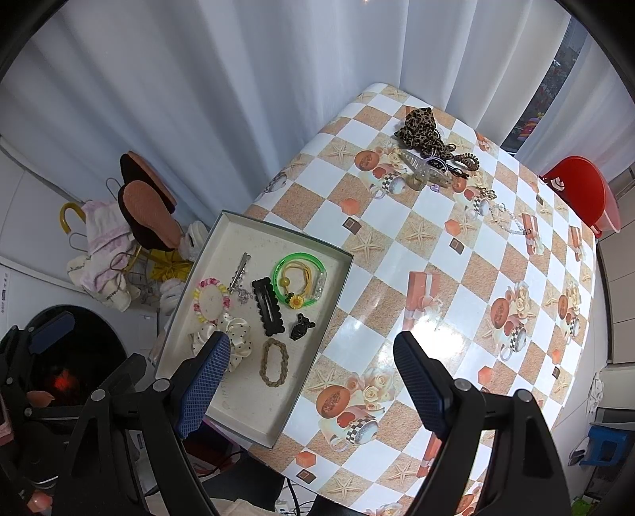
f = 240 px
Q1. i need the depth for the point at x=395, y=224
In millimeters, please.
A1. I'd estimate 365mm.

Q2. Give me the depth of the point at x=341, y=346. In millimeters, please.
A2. It's about 325mm away.

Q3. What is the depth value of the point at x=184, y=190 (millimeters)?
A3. Depth: 631mm.

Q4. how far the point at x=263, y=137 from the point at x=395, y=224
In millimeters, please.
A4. I'd say 371mm.

